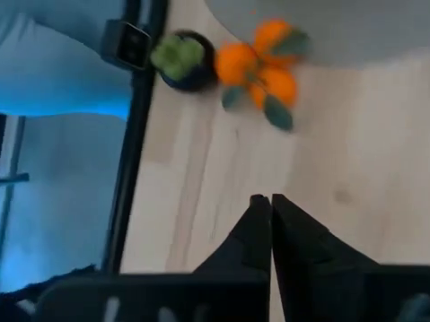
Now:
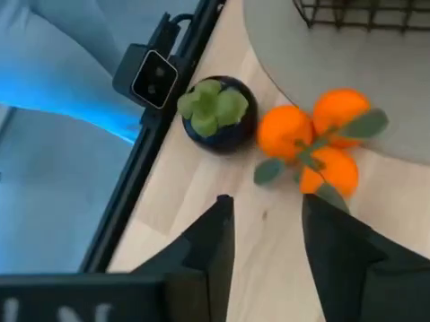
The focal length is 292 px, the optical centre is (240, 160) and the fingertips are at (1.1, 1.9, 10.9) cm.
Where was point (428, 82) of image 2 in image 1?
out of view
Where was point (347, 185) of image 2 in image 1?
[288, 95]
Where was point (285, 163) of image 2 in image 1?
[242, 88]
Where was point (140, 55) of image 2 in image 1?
[117, 29]
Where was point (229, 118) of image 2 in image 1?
[191, 61]
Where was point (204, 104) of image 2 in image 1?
[169, 54]
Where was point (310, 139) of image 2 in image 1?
[255, 65]
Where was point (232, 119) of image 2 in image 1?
[193, 61]
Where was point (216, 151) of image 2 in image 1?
[192, 92]
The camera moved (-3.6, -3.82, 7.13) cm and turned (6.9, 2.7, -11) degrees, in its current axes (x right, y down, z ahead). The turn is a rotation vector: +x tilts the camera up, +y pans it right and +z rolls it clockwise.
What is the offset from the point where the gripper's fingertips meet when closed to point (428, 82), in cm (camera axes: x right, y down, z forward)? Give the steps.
Same point in image 1: out of view, so can't triangulate
Estimated depth ≈ 22.0 cm
Right of the camera = (x - centre x) × depth / focal length = (428 - 240) × 22.0 / 292 = 14.2 cm
Down from the camera = (y - centre y) × depth / focal length = (82 - 160) × 22.0 / 292 = -5.9 cm
Offset = (right, down, depth) - fingertips = (14.2, -5.9, 22.0) - (1.1, 1.9, 10.9) = (13.1, -7.8, 11.1) cm
Would closing now pinch that exact spot? no
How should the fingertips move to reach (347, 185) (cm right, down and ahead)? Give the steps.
Same point in image 1: (288, 95)
Lens distortion: small
Corrected for the turn = (288, 95) rotated by (-6.9, -2.7, 11) degrees = (281, 140)
Shift in x = 281 - 347 = -66 px
Pixels from centre = 281 - 240 = 41 px
Depth = (focal length × move right - pixels from centre × move ahead) / shift = (292 × (-3.6) - 41 × 7.13) / (-66) = (-1051.2 - 292.33) / (-66) = -1343.53 / (-66) = 20.4 cm
Right of the camera = (x - centre x) × depth / focal length = (347 - 240) × 20.4 / 292 = 7.5 cm
Down from the camera = (y - centre y) × depth / focal length = (185 - 160) × 20.4 / 292 = 1.7 cm
Offset = (right, down, depth) - fingertips = (7.5, 1.7, 20.4) - (1.1, 1.9, 10.9) = (6.4, -0.2, 9.5) cm
Would closing now pinch that exact spot? no
